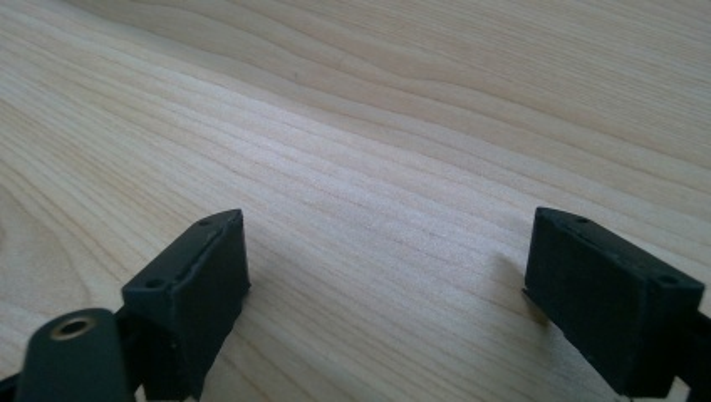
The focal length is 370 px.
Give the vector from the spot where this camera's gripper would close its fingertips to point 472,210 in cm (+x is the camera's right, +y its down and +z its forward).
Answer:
(2.8, -0.4, 0.2)

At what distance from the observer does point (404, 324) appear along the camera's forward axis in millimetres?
98

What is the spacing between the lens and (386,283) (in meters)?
0.103

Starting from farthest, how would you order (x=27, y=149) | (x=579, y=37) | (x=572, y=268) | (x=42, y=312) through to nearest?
1. (x=579, y=37)
2. (x=27, y=149)
3. (x=42, y=312)
4. (x=572, y=268)

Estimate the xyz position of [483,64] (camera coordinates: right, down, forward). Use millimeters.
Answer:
(52, -55, 147)

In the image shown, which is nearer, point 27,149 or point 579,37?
point 27,149

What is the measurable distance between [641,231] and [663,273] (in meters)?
0.062

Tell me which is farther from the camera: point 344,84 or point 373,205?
point 344,84

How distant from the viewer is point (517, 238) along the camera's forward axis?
0.110 meters

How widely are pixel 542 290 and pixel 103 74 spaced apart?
0.172 m

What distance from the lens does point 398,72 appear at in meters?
0.145

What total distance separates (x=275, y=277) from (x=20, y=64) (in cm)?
14.3

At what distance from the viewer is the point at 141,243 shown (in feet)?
0.357

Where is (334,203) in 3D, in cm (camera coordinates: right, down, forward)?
(-0.6, 0.1, 11.6)

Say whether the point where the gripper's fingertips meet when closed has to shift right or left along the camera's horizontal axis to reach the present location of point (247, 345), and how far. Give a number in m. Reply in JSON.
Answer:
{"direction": "left", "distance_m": 0.037}

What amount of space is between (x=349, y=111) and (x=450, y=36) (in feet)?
0.200

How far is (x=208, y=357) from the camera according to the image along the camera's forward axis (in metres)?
0.068

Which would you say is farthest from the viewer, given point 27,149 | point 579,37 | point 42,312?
point 579,37

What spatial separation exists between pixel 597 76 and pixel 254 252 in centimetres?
14.7

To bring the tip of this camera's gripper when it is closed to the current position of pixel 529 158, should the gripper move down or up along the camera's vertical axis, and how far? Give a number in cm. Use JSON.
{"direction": "up", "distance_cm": 2.1}

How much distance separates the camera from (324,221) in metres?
0.113

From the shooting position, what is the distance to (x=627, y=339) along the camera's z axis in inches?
2.47

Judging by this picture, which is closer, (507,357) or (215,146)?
(507,357)

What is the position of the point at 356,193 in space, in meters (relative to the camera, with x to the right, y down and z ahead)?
(0.000, -0.002, 0.118)

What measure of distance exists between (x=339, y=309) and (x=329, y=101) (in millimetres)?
77

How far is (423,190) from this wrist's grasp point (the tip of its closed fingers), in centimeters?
1.8

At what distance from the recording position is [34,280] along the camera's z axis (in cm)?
10.3
